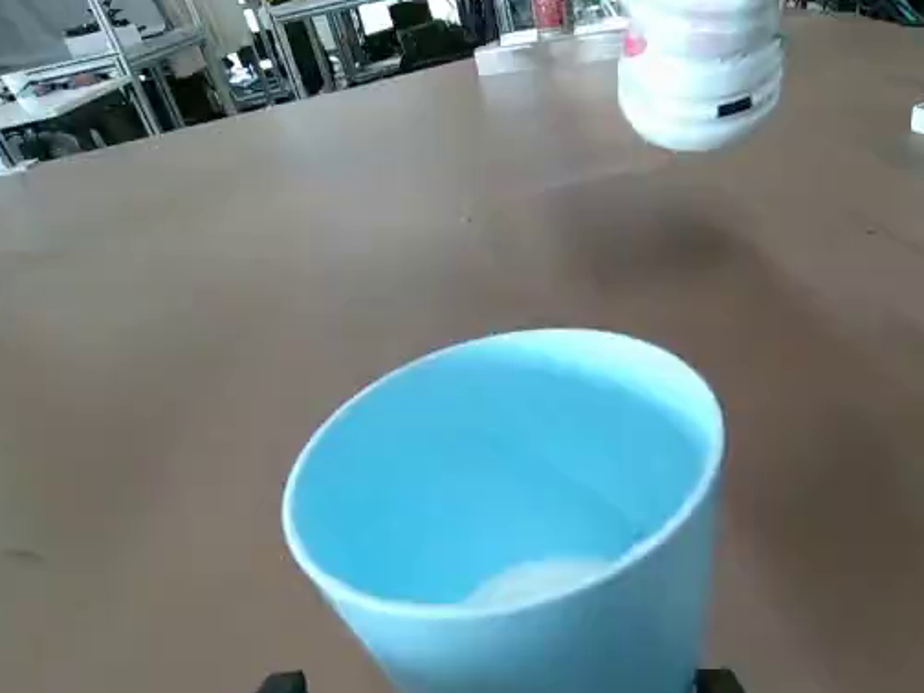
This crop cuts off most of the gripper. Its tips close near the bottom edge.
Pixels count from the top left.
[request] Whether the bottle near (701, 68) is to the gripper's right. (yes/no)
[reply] yes
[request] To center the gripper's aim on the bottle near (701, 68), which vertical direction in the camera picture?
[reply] That's a move up.
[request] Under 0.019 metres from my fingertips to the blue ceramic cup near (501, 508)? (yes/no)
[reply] no
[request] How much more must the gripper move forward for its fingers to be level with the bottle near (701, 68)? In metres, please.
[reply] Close to 0.12 metres.
